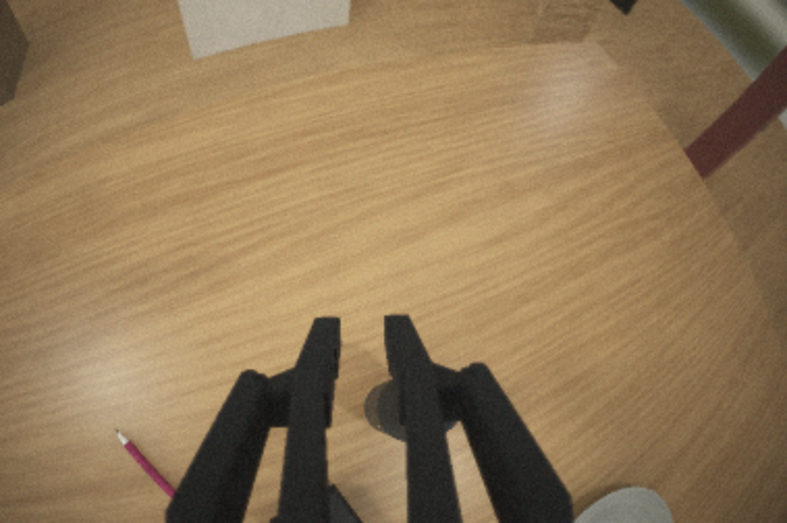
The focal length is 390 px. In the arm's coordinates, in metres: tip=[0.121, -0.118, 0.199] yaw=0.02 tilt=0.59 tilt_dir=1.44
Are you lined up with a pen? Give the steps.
Pen: at (146, 465)
Going straight down, the gripper lands at: (339, 373)
Error right in the picture ≈ -0.173 m
Error up in the picture ≈ -0.095 m
Picture right, in the arm's axes = (cos(yaw), sin(yaw)) = (cos(0.02), sin(0.02)) = (1.000, 0.020)
Picture up, in the arm's axes = (-sin(yaw), cos(yaw)) = (-0.020, 1.000)
Move = error right · picture right + error up · picture up = -0.173 · (1.000, 0.020) + (-0.095) · (-0.020, 1.000) = (-0.171, -0.098) m
Target = tip + move = (0.121, -0.118) + (-0.171, -0.098) = (-0.050, -0.216) m
Distance to move = √((-0.171)² + (-0.098)²) = 0.197 m
Lined up (within 0.02 m)? 0.197 ≥ 0.02, so no
